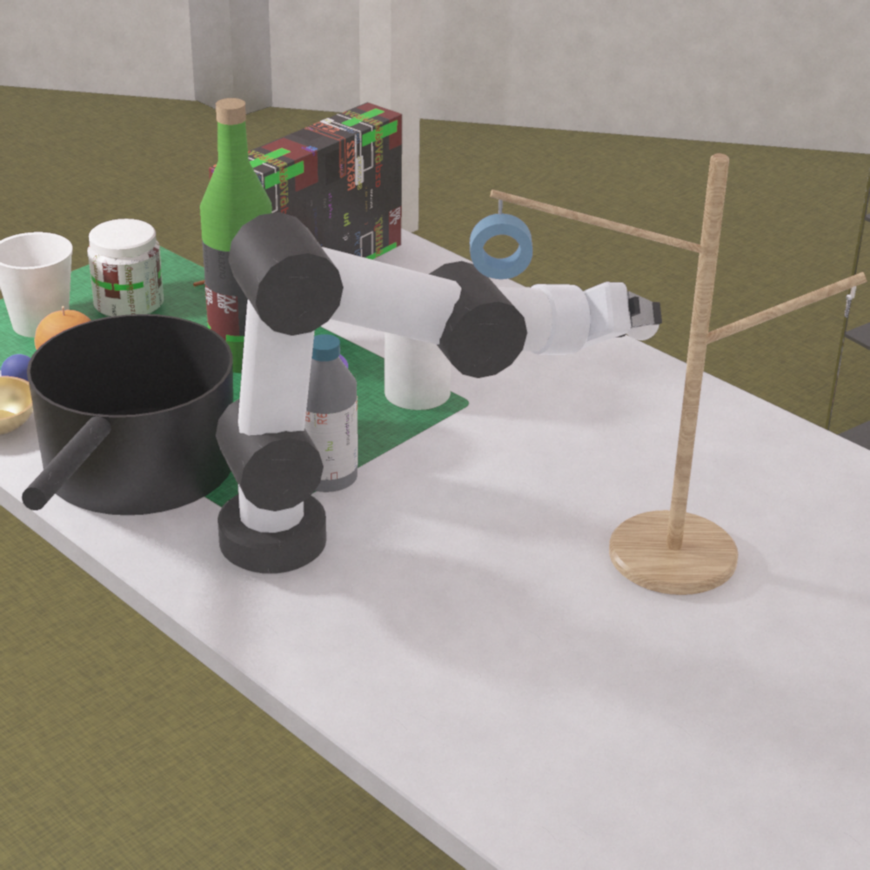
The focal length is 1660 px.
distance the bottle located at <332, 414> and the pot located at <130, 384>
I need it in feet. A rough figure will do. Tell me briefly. Best guess: 1 foot.
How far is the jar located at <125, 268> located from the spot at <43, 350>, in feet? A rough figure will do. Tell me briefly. Around 1 foot.
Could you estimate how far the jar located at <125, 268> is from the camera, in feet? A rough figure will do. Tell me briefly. That's 6 feet.
